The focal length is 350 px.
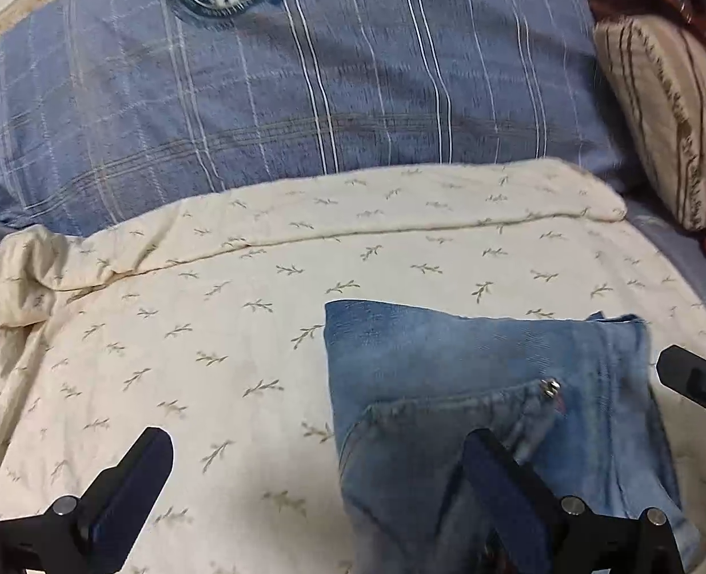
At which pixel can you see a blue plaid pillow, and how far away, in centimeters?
(292, 87), 37.1 centimeters

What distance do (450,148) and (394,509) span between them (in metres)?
0.42

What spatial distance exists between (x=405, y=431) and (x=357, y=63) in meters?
0.41

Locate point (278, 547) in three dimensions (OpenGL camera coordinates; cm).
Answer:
(-3.7, -13.9, -14.7)

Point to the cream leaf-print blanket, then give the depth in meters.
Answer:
(178, 350), 0.248 meters

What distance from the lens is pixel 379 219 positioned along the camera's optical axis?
34.2 centimetres

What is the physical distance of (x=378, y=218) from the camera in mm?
343

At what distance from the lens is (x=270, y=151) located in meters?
0.40

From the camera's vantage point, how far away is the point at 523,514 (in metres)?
0.06

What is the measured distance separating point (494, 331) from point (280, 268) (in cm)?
19.8

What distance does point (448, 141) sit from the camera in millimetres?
421

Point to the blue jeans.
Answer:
(475, 395)

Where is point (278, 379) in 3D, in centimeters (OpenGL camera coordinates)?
(-4.9, -6.1, -22.3)

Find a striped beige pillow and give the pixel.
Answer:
(687,115)

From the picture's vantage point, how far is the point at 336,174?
1.380 ft

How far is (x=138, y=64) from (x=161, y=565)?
0.52 metres

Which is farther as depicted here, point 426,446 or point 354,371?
point 354,371

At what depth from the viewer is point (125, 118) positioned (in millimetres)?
343

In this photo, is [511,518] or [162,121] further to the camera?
[162,121]

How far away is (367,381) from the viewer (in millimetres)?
168
